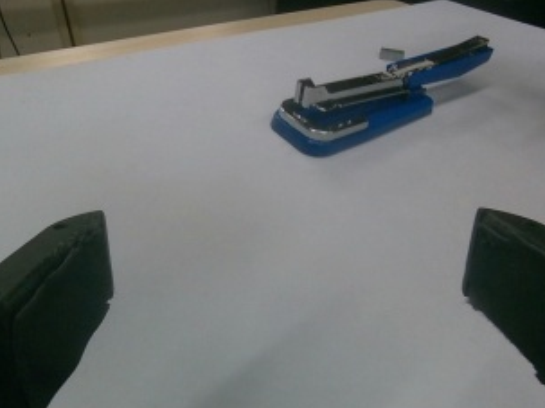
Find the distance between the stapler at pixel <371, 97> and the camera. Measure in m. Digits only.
0.286
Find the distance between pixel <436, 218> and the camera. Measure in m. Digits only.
0.231
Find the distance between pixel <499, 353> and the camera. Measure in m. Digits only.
0.171
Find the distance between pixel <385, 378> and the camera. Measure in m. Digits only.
0.157
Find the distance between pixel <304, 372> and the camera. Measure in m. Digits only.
0.155
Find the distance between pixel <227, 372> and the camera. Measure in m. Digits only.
0.152
